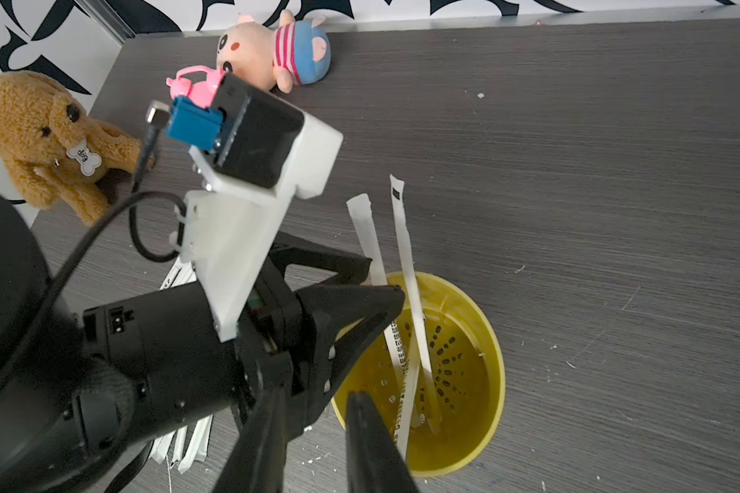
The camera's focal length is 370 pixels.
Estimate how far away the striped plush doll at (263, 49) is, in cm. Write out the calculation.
True span ~ 16.1 cm
Endpoints: (217, 45), (330, 55)
Span in pixels = sqrt((330 - 217)**2 + (55 - 45)**2) = 113 px
Distance from the camera = focal length * true span / span in pixels = 370 * 16.1 / 113 = 52.7 cm
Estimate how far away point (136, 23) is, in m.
0.782
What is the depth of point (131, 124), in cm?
68.3
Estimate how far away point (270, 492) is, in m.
0.071
